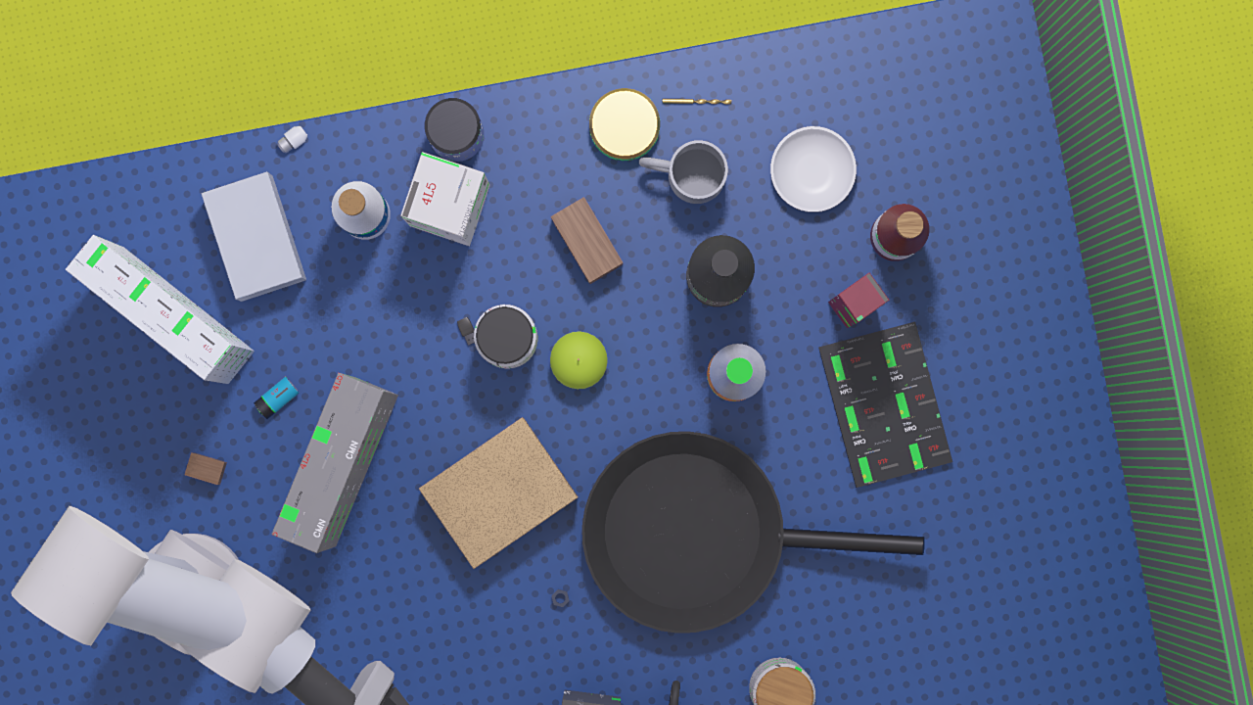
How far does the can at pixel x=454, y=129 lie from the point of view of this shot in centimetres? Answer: 432 cm
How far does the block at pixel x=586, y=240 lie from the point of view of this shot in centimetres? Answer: 439 cm
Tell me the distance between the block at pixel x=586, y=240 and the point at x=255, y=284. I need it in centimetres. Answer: 40 cm
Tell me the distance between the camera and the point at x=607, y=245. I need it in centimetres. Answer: 439 cm
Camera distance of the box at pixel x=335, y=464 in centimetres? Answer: 415 cm
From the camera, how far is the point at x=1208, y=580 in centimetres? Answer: 392 cm
